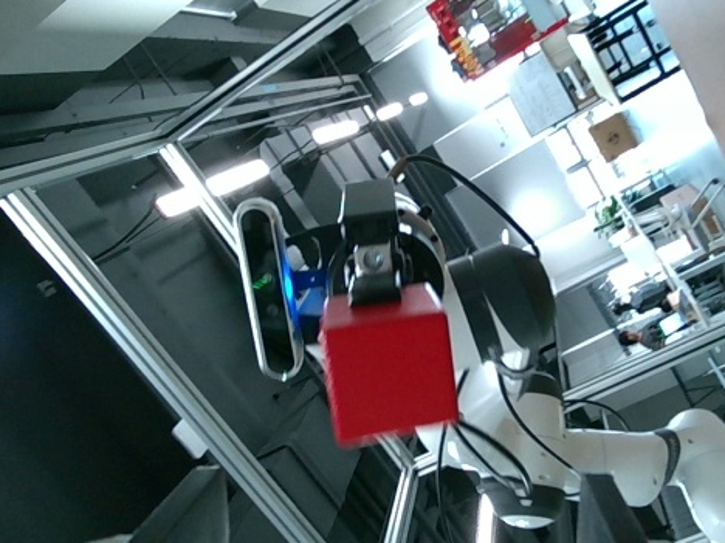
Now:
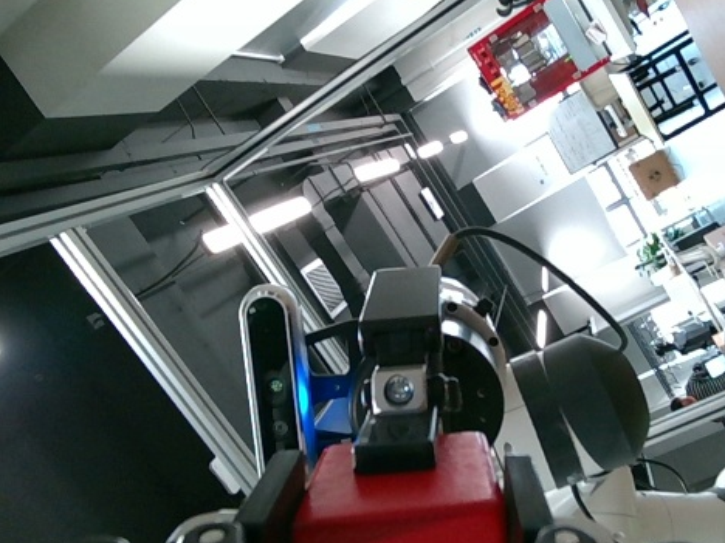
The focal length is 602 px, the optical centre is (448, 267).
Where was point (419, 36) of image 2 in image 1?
out of view
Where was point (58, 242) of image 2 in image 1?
[5, 203]
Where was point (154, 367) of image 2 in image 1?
[113, 329]
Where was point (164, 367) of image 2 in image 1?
[124, 329]
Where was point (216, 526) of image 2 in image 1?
on the gripper
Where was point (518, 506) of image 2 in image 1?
on the gripper
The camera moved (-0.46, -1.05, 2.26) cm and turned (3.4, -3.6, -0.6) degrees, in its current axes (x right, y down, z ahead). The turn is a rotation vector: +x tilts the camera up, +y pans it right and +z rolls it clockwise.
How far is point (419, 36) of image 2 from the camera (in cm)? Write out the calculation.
Match in image 1: out of view, so can't triangulate
Estimated depth: about 141.6 cm
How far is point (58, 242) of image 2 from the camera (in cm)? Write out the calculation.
Match in image 1: (5, 203)
Lens distortion: small
Corrected for the turn = (5, 203) rotated by (-3.4, 3.6, 0.6) degrees = (63, 237)
Disparity in x = 63 - 58 = 5 px, too small to triangulate
Estimated depth: about 106.3 cm
